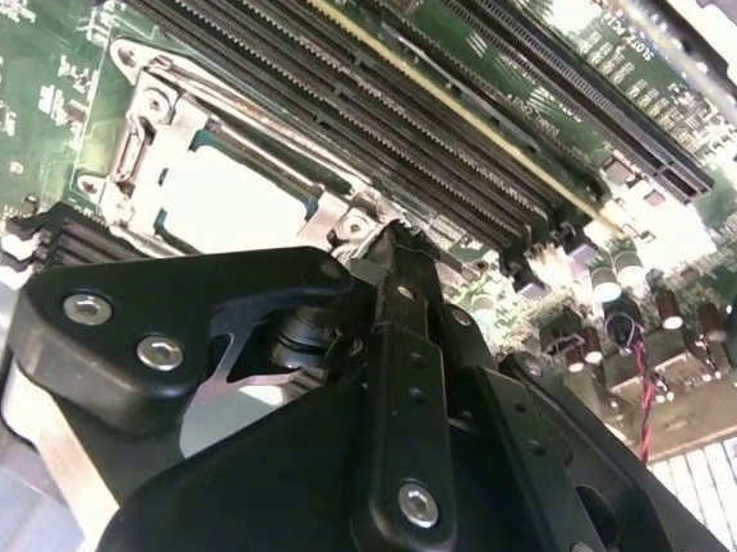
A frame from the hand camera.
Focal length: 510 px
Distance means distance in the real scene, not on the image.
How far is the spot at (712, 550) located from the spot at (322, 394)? 6.8 centimeters.
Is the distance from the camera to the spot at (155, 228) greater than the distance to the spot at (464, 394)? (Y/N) Y.
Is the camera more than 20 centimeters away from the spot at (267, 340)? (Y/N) N.
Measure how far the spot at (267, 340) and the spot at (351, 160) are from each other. 7.0 centimeters.
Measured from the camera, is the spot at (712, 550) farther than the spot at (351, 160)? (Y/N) N.
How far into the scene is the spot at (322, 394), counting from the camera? 8.3 centimeters.
